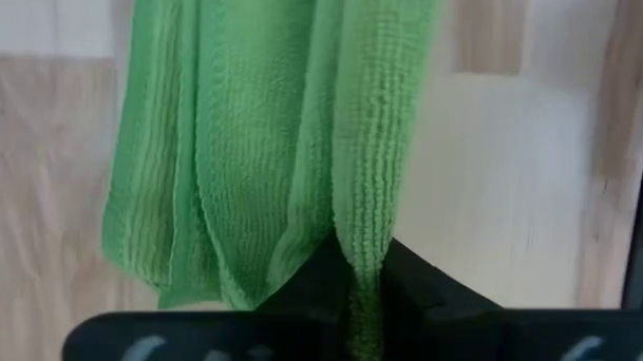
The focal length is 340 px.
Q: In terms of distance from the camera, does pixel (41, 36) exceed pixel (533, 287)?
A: No
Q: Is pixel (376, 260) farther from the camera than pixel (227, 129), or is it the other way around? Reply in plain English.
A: It would be pixel (227, 129).
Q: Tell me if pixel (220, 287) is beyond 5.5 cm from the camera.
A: Yes
